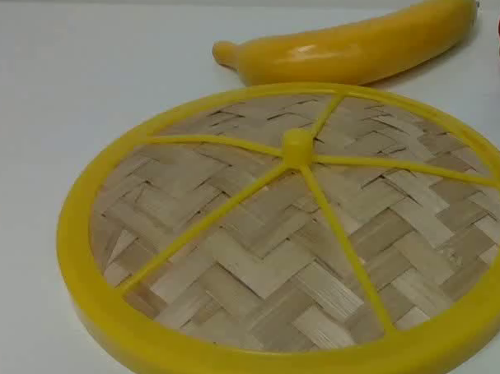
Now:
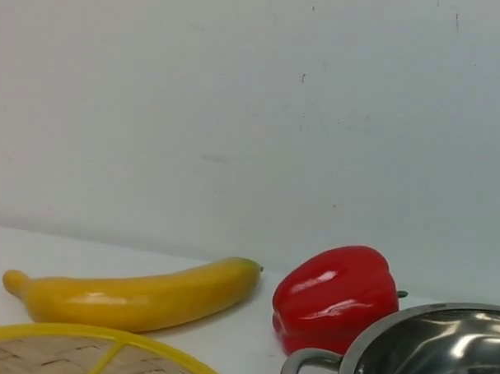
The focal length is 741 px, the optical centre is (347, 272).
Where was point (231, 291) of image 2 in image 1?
[448, 30]
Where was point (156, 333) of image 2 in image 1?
[374, 85]
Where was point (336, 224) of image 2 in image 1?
out of view
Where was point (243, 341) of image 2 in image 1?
[470, 84]
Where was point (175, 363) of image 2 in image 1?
[400, 108]
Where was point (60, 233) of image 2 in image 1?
[258, 4]
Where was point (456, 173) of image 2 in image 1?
out of view
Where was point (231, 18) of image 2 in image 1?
out of view
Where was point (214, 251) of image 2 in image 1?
out of view
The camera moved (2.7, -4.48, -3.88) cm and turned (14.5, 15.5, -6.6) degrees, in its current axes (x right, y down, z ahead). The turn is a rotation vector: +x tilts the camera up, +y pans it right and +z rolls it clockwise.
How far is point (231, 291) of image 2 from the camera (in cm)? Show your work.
Same point in image 1: (448, 30)
Lens distortion: small
Without the rotation = (448, 30) rotated by (-14.5, -15.5, 6.6) degrees = (261, 228)
Shift in y = 228 - 291 = -63 px
Pixels from centre = 228 - 272 = -44 px
Depth = (focal length * move down - pixels from centre * move ahead) / shift = (741 * (-4.48) - (-44) * (-3.88)) / (-63) = (-3319.68 - 170.72) / (-63) = -3490.4 / (-63) = 55.4 cm
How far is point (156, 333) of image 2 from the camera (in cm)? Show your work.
Same point in image 1: (374, 85)
Lens distortion: small
Without the rotation = (374, 85) rotated by (-14.5, -15.5, 6.6) degrees = (183, 268)
Shift in y = 268 - 333 = -65 px
Pixels from centre = 268 - 272 = -4 px
Depth = (focal length * move down - pixels from centre * move ahead) / shift = (741 * (-4.48) - (-4) * (-3.88)) / (-65) = (-3319.68 - 15.52) / (-65) = -3335.2 / (-65) = 51.3 cm
